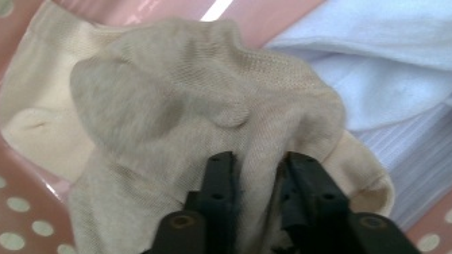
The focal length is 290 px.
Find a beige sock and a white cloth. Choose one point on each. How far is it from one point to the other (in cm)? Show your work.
Beige sock: at (62, 39), depth ≈ 13.6 cm
White cloth: at (408, 56), depth ≈ 10.0 cm
Difference across the image ≈ 14.2 cm
Depth difference = 13.6 − 10.0 = 3.6 cm
Distance = √(difference across the image² + depth difference²) = √(14.2² + 3.6²) = 14.6 cm
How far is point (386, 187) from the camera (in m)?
0.093
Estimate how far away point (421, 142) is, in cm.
12.7
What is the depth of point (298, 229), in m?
0.078
